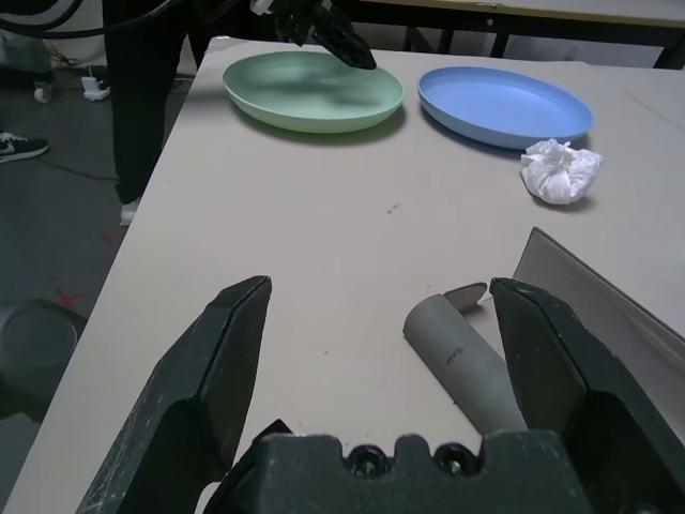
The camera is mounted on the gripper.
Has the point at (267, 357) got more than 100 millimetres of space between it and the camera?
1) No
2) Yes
2)
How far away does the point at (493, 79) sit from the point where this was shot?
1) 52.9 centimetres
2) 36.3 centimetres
1)
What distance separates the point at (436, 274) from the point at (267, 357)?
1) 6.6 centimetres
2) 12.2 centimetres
2)
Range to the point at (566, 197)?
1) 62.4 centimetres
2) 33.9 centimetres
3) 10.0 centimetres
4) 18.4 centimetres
2)
